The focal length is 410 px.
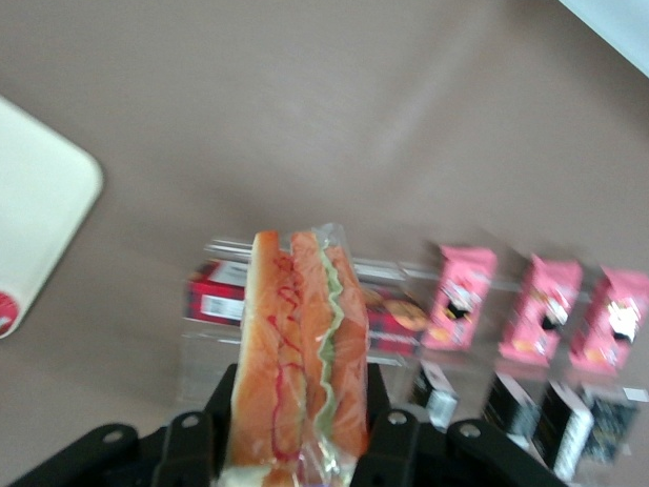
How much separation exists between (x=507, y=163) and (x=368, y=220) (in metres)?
0.18

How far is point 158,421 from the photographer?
1.766 ft

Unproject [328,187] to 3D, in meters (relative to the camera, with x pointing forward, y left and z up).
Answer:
(0.482, -0.005, 0.066)

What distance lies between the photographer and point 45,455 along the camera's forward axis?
54.5cm

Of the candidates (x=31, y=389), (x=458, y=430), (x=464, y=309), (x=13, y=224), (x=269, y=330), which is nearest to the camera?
(x=458, y=430)

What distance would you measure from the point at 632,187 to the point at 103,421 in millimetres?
739

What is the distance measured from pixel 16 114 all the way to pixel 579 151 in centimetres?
65.4

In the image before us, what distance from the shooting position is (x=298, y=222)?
49.0 cm

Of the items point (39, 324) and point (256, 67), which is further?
point (39, 324)

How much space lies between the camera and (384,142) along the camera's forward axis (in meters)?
0.47

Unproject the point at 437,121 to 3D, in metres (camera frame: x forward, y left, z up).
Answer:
(0.469, -0.132, 0.143)

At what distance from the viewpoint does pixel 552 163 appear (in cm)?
48.1

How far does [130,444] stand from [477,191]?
0.46 m

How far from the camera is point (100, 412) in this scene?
1.754 ft

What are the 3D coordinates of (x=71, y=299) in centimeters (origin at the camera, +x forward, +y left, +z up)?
(50.4, 31.3, -6.9)

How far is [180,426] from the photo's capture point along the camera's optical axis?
10.5 cm

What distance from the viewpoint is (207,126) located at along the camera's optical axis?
46.6 cm

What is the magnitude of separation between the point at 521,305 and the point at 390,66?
0.31 metres

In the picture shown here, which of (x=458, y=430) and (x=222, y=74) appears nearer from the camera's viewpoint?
(x=458, y=430)

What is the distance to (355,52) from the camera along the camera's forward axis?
17.83 inches

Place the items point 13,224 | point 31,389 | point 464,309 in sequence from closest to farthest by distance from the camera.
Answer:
1. point 464,309
2. point 13,224
3. point 31,389

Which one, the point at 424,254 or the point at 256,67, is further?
the point at 424,254

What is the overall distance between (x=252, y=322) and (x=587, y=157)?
50.2 centimetres
